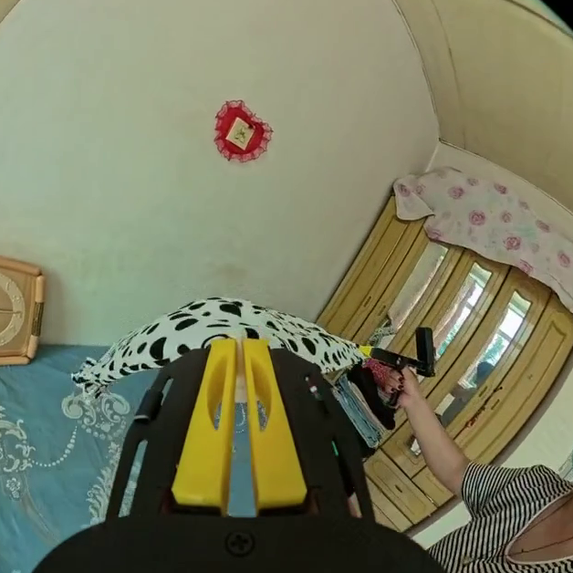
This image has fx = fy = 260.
Point (113,209) and point (226,140): how much farther off is the second one? Tell me briefly. Roughly 184 mm farther from the camera.
Give me the depth of point (369,271). Tell me briefly. 1816 mm, roughly.
how far point (65,502) from point (113,209)
Tell me briefly. Somewhere around 792 mm.
Point (424,292) is it farther from camera than point (65,502)? Yes.
Does the camera see point (80,324) at a greater distance than point (219,275)? No.
Can you measure point (424,292) to point (369,271)? Answer in a sentence. The distance is about 411 mm.
